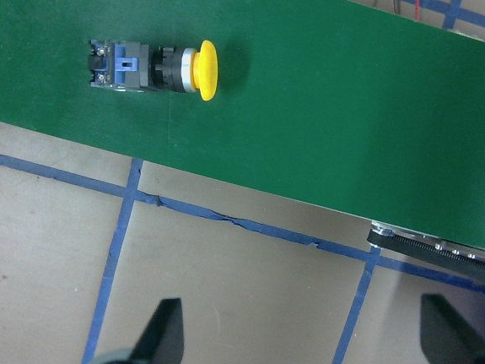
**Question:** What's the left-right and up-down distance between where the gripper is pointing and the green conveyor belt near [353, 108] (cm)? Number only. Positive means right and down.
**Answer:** (4.8, -8.6)

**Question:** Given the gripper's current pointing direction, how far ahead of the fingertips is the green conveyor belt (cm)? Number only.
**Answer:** 12.9

